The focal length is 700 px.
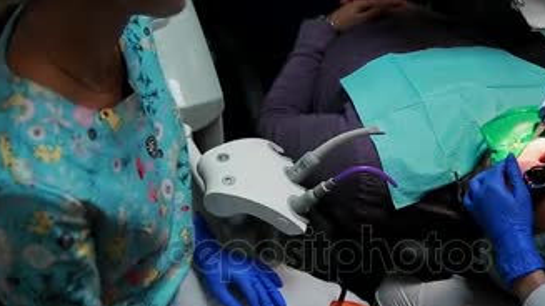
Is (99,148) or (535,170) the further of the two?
(535,170)

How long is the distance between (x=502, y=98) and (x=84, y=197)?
2.65 feet

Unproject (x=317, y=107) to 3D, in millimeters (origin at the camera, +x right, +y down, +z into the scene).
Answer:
(93, -94, 1440)

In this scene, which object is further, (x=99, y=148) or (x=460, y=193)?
(x=460, y=193)

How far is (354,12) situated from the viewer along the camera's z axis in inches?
62.0

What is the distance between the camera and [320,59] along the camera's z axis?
1502 millimetres

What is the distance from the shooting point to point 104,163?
2.74ft

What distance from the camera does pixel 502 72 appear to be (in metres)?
1.32

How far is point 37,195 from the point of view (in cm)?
75

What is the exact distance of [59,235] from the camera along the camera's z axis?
77 cm

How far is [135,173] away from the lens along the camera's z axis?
893mm

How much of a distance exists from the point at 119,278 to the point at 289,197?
29 centimetres

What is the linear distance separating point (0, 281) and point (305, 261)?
0.70 metres

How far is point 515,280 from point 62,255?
2.15 feet

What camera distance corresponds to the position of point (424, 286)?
127cm

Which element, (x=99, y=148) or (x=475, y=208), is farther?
(x=475, y=208)

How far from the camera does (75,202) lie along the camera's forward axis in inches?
30.6

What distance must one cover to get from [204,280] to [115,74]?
1.60 ft

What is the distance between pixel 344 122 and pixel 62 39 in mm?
604

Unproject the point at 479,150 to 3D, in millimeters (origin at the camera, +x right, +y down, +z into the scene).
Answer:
(369, -4, 1231)

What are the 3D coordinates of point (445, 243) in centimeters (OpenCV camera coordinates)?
(31, 16, 124)
